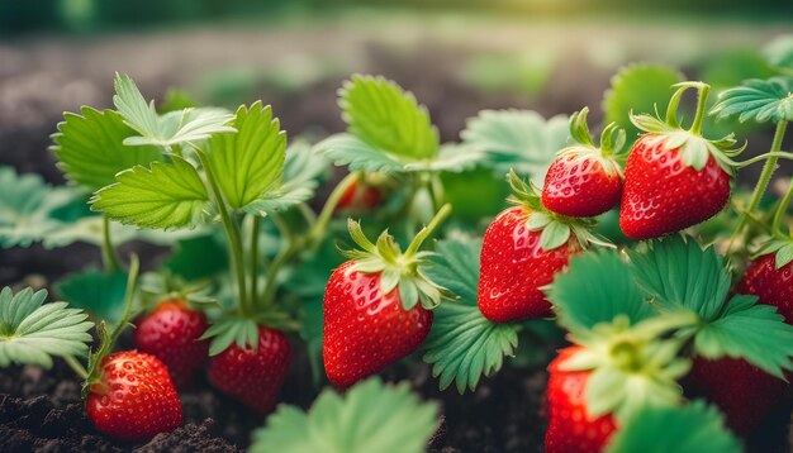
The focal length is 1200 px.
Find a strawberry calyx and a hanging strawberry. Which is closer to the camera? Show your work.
Strawberry calyx: at (631, 363), depth ~ 30.2 cm
Hanging strawberry: at (674, 172), depth ~ 33.8 cm
Depths: 30.2 < 33.8
Answer: strawberry calyx
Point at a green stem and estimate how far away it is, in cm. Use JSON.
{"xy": [228, 233], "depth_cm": 37.2}
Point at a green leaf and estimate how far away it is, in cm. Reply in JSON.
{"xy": [464, 322], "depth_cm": 36.5}
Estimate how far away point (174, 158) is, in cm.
35.6
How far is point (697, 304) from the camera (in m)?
0.346
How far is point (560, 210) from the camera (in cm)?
34.8
